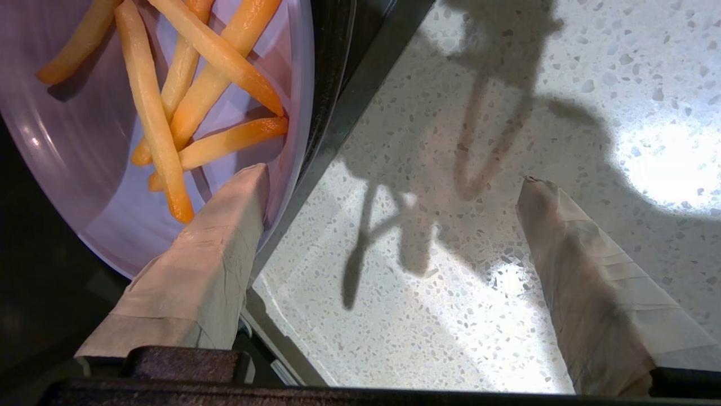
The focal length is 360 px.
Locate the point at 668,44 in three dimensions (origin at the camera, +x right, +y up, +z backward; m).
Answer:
(0.115, 0.060, -0.132)

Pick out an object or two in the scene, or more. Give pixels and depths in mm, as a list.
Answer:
- speckled counter (450, 281): 205 mm

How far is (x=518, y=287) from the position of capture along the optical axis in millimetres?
189

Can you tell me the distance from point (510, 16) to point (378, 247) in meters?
0.135

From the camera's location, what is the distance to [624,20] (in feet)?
0.445

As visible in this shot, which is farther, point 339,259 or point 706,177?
point 339,259

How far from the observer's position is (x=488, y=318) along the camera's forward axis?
20.3 cm

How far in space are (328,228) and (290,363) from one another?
5.19 inches

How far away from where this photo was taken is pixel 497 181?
176mm

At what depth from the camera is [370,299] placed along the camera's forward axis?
23.3 centimetres

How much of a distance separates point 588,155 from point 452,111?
62 mm

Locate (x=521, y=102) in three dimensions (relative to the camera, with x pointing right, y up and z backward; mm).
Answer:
(72, 46, -160)

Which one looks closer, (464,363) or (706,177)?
(706,177)

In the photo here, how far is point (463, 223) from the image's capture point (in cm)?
19.0

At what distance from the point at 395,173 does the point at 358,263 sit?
0.212 ft

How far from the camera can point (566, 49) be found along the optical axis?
0.146 meters

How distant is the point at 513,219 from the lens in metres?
0.178

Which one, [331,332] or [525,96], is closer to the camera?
[525,96]
